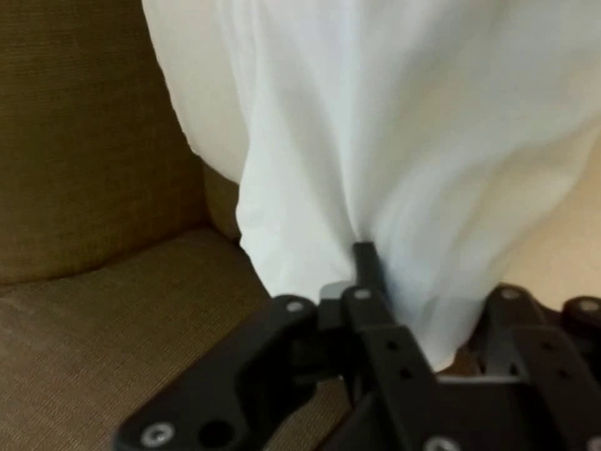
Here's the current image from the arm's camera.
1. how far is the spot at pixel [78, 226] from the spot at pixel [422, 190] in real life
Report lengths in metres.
0.522 m
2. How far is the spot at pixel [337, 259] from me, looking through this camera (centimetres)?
15.8 cm
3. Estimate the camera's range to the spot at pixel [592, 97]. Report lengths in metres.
0.111 m
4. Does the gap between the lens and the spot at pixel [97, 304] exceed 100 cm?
No
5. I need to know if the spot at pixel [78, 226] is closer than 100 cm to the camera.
Yes
